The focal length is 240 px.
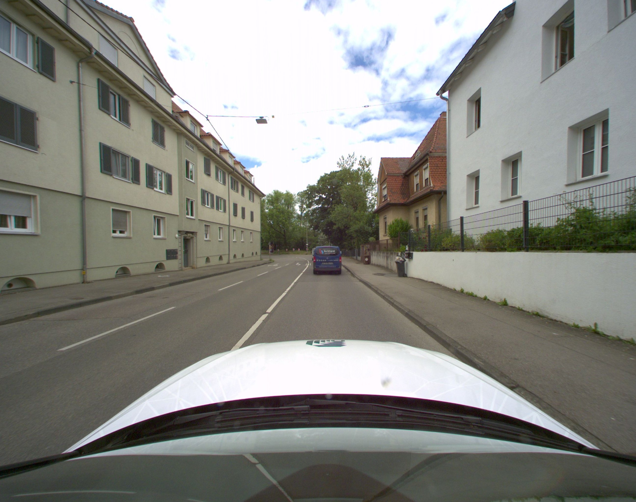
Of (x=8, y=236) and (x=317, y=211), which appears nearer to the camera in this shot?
(x=8, y=236)

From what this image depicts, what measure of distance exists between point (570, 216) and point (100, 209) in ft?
55.3

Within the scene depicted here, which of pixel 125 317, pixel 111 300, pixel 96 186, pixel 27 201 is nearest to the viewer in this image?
pixel 125 317

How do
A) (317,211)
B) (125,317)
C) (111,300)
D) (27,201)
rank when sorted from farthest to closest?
1. (317,211)
2. (27,201)
3. (111,300)
4. (125,317)

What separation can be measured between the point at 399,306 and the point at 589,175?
5.17 metres

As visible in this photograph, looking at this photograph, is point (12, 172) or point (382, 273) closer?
point (12, 172)

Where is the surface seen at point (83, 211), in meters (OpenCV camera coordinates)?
(-10.36, -1.62, 10.30)

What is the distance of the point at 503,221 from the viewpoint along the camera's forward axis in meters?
7.63

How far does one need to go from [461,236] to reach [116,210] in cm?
1657

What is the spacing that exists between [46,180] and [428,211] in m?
19.2

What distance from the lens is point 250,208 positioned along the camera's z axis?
3442cm

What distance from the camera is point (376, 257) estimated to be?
2017 cm

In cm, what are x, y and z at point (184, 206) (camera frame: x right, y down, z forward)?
(-1023, -319, 1771)

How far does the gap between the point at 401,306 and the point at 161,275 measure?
13.6 meters

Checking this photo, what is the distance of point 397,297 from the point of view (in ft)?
22.4

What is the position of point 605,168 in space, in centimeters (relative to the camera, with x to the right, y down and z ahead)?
(580, -165, 487)

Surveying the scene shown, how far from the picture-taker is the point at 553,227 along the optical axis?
533cm

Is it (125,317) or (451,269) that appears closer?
(125,317)

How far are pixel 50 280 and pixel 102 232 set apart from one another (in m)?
2.93

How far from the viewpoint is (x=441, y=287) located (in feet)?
28.1

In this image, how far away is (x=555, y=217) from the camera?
585cm

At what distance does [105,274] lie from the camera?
1153 centimetres

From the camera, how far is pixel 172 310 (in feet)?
20.7
